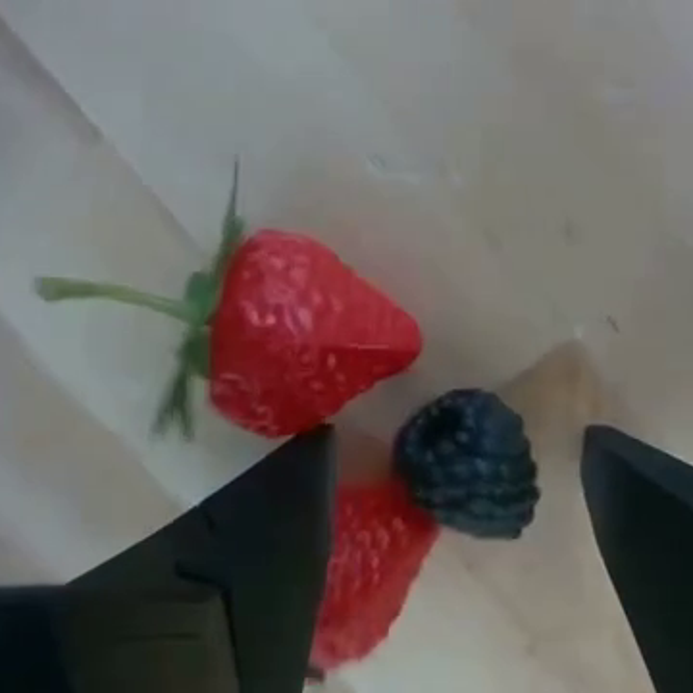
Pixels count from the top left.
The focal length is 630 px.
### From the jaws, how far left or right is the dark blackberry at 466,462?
0.2 centimeters left

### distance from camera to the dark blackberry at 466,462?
10.5 centimeters

